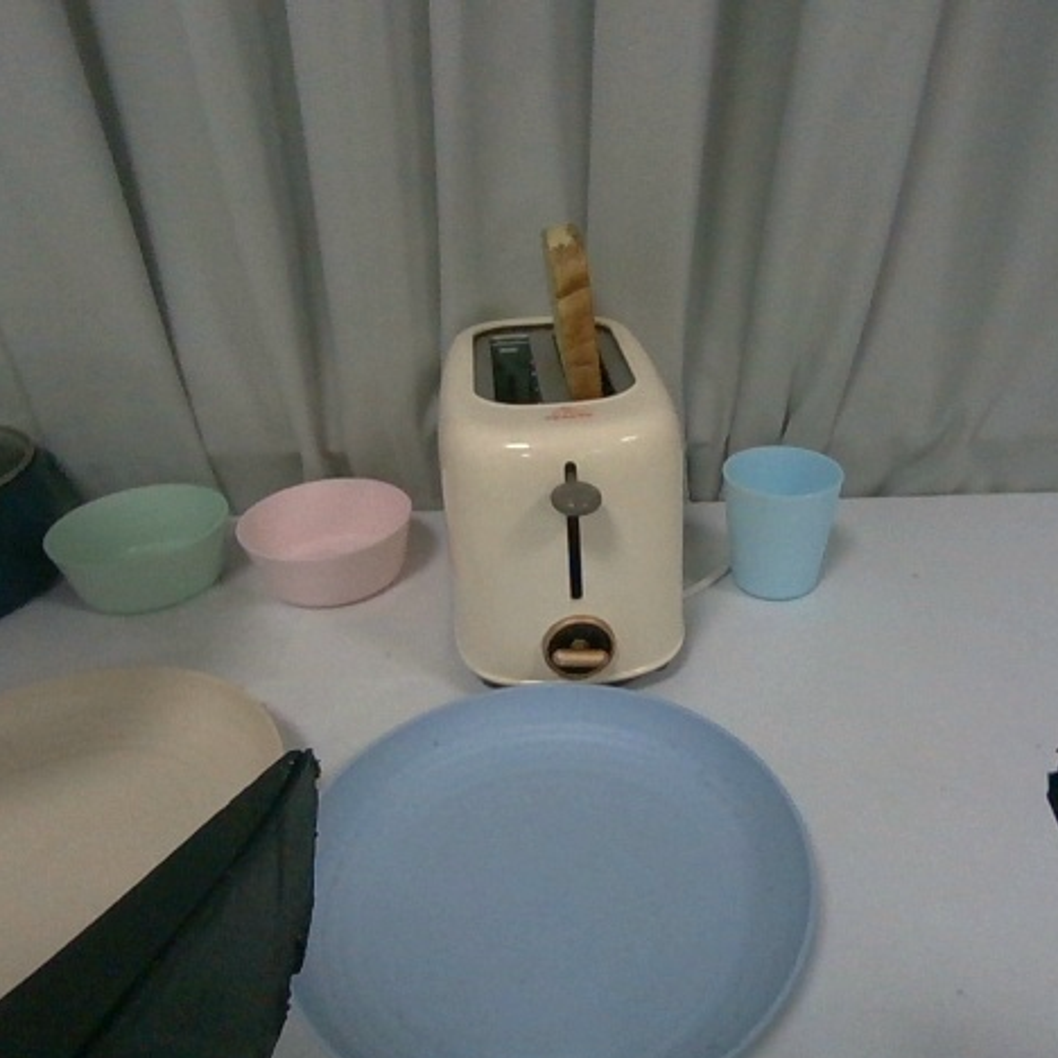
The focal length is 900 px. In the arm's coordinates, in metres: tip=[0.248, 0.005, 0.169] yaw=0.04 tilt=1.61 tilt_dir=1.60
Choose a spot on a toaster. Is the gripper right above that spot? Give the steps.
Toaster: pixel (561, 487)
Going straight down, the gripper lands: below the image
Offset right in the image ≈ -0.017 m
Offset up in the image ≈ 0.320 m
Image right, in the arm's axes = (cos(yaw), sin(yaw)) = (cos(0.04), sin(0.04)) = (0.999, 0.040)
Image up, in the arm's axes = (-sin(yaw), cos(yaw)) = (-0.040, 0.999)
Move = offset right × image right + offset up × image up = -0.017 × (0.999, 0.040) + 0.320 × (-0.040, 0.999) = (-0.030, 0.319) m
Target = tip + move = (0.248, 0.005) + (-0.030, 0.319) = (0.218, 0.324) m
Distance to move = √((-0.030)² + 0.319²) = 0.320 m
Lined up (within 0.02 m)? 0.320 ≥ 0.02, so no
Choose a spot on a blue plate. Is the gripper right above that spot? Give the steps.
Blue plate: pixel (566, 882)
Going straight down, the gripper lands: below the image
Offset right in the image ≈ -0.019 m
Offset up in the image ≈ 0.203 m
Image right, in the arm's axes = (cos(yaw), sin(yaw)) = (cos(0.04), sin(0.04)) = (0.999, 0.040)
Image up, in the arm's axes = (-sin(yaw), cos(yaw)) = (-0.040, 0.999)
Move = offset right × image right + offset up × image up = -0.019 × (0.999, 0.040) + 0.203 × (-0.040, 0.999) = (-0.027, 0.202) m
Target = tip + move = (0.248, 0.005) + (-0.027, 0.202) = (0.221, 0.207) m
Distance to move = √((-0.027)² + 0.202²) = 0.204 m
Lined up (within 0.02 m)? 0.204 ≥ 0.02, so no
